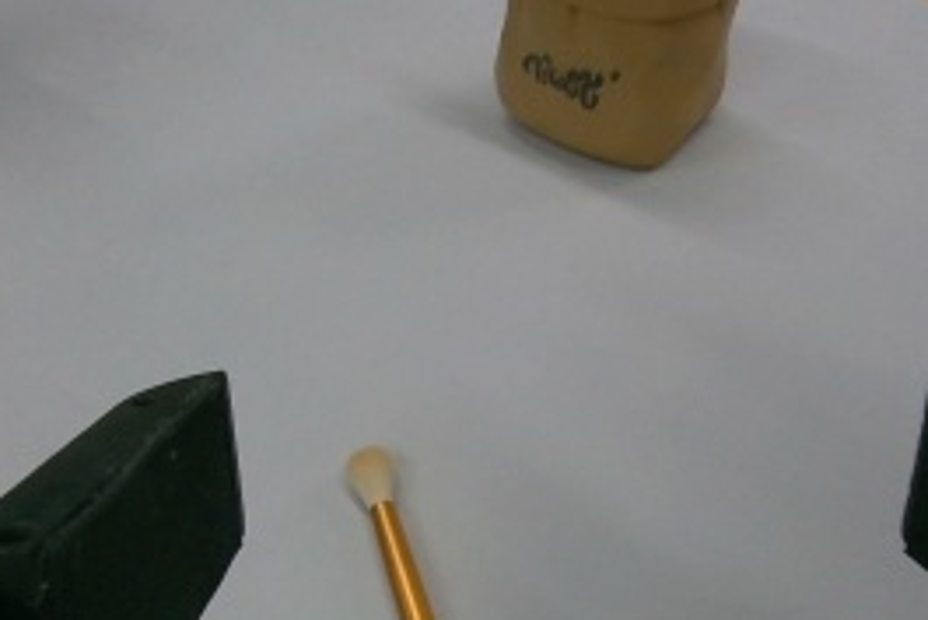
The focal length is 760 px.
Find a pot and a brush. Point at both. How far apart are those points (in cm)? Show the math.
Pot: at (618, 50), depth ≈ 24.2 cm
Brush: at (407, 604), depth ≈ 17.5 cm
Gap across the image ≈ 16.5 cm
Depth gap = 24.2 − 17.5 = 6.7 cm
Total distance = √(gap across the image² + depth gap²) = √(16.5² + 6.7²) = 17.8 cm
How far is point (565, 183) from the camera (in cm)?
27.4
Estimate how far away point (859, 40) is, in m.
0.33
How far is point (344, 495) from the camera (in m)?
0.20
